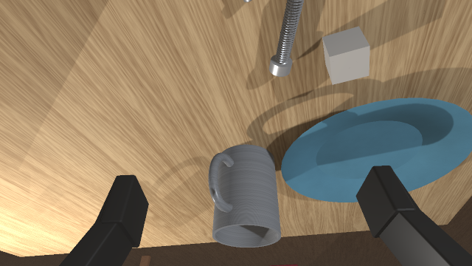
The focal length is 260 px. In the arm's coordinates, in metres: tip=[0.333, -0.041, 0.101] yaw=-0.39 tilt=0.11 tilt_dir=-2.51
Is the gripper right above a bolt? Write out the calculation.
Bolt: pixel (286, 39)
Going straight down, the gripper lands at: (249, 34)
Offset right in the image ≈ 0.028 m
Offset up in the image ≈ 0.004 m
Image right, in the arm's axes = (cos(yaw), sin(yaw)) = (cos(-0.39), sin(-0.39)) = (0.925, -0.380)
Image up, in the arm's axes = (-sin(yaw), cos(yaw)) = (0.380, 0.925)
Move = offset right · image right + offset up · image up = 0.028 · (0.925, -0.380) + 0.004 · (0.380, 0.925) = (0.027, -0.007) m
New position = tip + move = (0.333, -0.041) + (0.027, -0.007) = (0.360, -0.048) m
Length of the move = √(0.027² + (-0.007)²) = 0.028 m
Lined up (within 0.02 m)? 0.028 ≥ 0.02, so no
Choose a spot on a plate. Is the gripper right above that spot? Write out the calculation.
Plate: pixel (378, 140)
Going straight down, the gripper lands at: (249, 34)
Offset right in the image ≈ 0.156 m
Offset up in the image ≈ -0.130 m
Image right, in the arm's axes = (cos(yaw), sin(yaw)) = (cos(-0.39), sin(-0.39)) = (0.925, -0.380)
Image up, in the arm's axes = (-sin(yaw), cos(yaw)) = (0.380, 0.925)
Move = offset right · image right + offset up · image up = 0.156 · (0.925, -0.380) + (-0.130) · (0.380, 0.925) = (0.095, -0.180) m
New position = tip + move = (0.333, -0.041) + (0.095, -0.180) = (0.428, -0.221) m
Length of the move = √(0.095² + (-0.180)²) = 0.204 m
Lined up (within 0.02 m)? 0.204 ≥ 0.02, so no
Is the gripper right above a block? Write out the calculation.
Block: pixel (346, 55)
Going straight down, the gripper lands at: (249, 34)
Offset right in the image ≈ 0.073 m
Offset up in the image ≈ 0.000 m
Image right, in the arm's axes = (cos(yaw), sin(yaw)) = (cos(-0.39), sin(-0.39)) = (0.925, -0.380)
Image up, in the arm's axes = (-sin(yaw), cos(yaw)) = (0.380, 0.925)
Move = offset right · image right + offset up · image up = 0.073 · (0.925, -0.380) + 0.000 · (0.380, 0.925) = (0.068, -0.028) m
New position = tip + move = (0.333, -0.041) + (0.068, -0.028) = (0.401, -0.069) m
Length of the move = √(0.068² + (-0.028)²) = 0.074 m
Lined up (within 0.02 m)? 0.074 ≥ 0.02, so no
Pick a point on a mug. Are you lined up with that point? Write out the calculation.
Mug: pixel (245, 197)
Going straight down, the gripper lands at: (249, 34)
Offset right in the image ≈ -0.001 m
Offset up in the image ≈ -0.147 m
Image right, in the arm's axes = (cos(yaw), sin(yaw)) = (cos(-0.39), sin(-0.39)) = (0.925, -0.380)
Image up, in the arm's axes = (-sin(yaw), cos(yaw)) = (0.380, 0.925)
Move = offset right · image right + offset up · image up = -0.001 · (0.925, -0.380) + (-0.147) · (0.380, 0.925) = (-0.057, -0.136) m
New position = tip + move = (0.333, -0.041) + (-0.057, -0.136) = (0.276, -0.177) m
Length of the move = √((-0.057)² + (-0.136)²) = 0.147 m
Lined up (within 0.02 m)? 0.147 ≥ 0.02, so no
